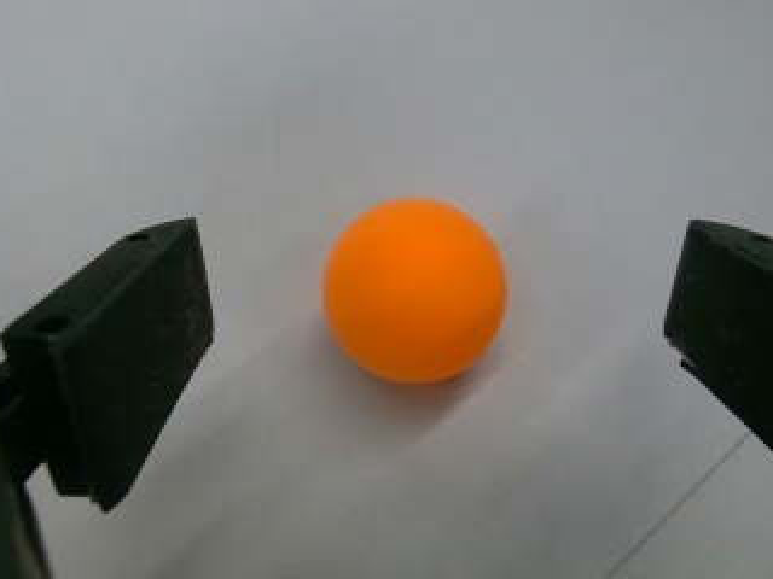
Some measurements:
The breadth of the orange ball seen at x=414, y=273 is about 0.038 meters.
